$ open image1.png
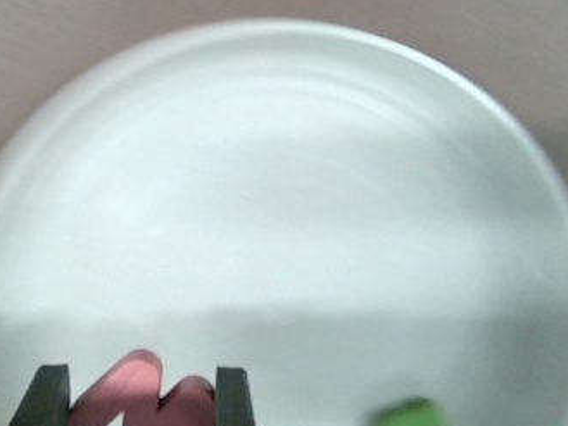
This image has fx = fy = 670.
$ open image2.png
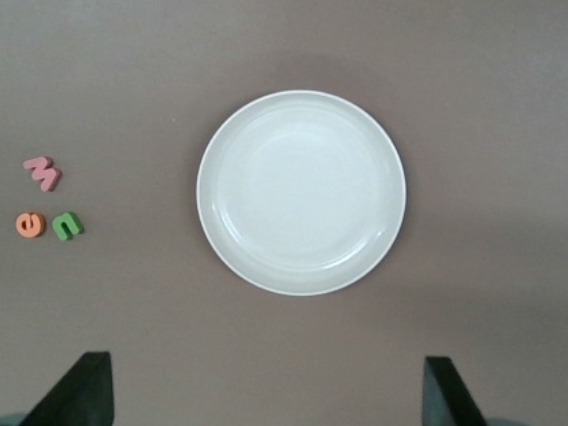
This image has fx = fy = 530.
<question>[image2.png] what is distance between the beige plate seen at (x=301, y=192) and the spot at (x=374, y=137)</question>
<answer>roughly 89 mm</answer>
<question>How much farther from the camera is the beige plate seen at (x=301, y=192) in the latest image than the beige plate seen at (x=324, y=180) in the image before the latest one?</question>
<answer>298 mm</answer>
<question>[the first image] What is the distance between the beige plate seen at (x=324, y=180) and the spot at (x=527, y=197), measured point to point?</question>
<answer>roughly 61 mm</answer>
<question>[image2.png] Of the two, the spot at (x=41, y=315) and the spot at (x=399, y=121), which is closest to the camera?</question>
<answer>the spot at (x=399, y=121)</answer>
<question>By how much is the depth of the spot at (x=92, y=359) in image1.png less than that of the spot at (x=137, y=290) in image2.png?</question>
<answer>339 mm</answer>
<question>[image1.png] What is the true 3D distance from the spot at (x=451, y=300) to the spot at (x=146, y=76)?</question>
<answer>roughly 124 mm</answer>
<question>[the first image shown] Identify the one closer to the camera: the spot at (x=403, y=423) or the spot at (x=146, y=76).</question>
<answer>the spot at (x=146, y=76)</answer>
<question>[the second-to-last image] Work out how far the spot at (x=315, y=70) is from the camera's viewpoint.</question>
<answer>roughly 202 mm</answer>
